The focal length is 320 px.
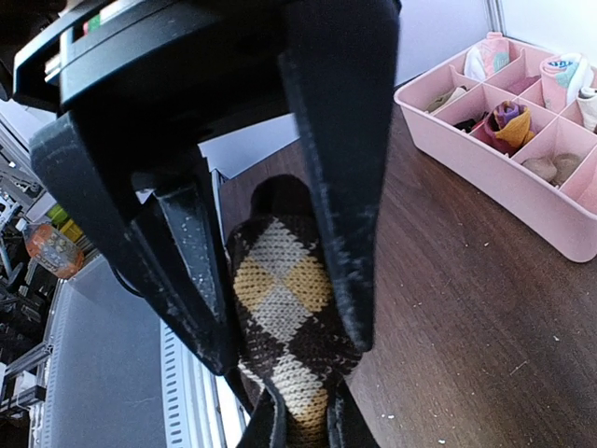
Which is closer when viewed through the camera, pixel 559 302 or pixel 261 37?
pixel 261 37

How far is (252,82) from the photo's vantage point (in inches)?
3.14

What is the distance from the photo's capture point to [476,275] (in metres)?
0.276

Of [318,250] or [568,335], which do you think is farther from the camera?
[568,335]

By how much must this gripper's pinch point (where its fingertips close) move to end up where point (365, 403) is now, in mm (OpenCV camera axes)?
(54, 108, 155)

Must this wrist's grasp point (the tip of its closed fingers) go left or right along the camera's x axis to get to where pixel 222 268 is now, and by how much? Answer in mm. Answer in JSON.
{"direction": "left", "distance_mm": 27}

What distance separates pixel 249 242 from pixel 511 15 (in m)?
0.778

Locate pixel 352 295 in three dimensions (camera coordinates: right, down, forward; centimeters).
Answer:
(1.0, 1.6, 6.6)

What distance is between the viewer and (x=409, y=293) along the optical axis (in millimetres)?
297

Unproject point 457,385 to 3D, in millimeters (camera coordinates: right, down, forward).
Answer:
(131, 139, 222)

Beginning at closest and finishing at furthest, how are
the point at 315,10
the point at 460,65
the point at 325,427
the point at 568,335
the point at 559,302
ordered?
the point at 315,10
the point at 325,427
the point at 568,335
the point at 559,302
the point at 460,65

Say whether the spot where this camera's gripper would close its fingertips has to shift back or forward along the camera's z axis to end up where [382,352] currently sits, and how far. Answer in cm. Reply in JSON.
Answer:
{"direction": "forward", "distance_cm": 18.0}

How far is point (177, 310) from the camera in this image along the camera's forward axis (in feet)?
0.224

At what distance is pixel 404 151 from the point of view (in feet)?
1.403

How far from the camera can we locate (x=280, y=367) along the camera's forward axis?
77mm

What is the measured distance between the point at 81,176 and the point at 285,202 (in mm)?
60

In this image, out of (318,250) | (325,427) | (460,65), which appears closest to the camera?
(325,427)

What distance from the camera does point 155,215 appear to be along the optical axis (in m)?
0.068

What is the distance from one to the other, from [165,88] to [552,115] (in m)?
0.377

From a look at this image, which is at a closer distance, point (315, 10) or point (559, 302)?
point (315, 10)

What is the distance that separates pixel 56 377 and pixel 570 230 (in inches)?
32.23

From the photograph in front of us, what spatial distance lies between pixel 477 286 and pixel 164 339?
39.7 centimetres

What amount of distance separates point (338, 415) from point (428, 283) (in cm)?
25.8

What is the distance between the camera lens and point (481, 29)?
55.5 centimetres

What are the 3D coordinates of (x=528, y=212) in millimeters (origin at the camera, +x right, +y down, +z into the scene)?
(223, -9, 258)

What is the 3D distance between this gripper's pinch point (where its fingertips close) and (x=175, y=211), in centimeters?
7.3

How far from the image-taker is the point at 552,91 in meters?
0.283
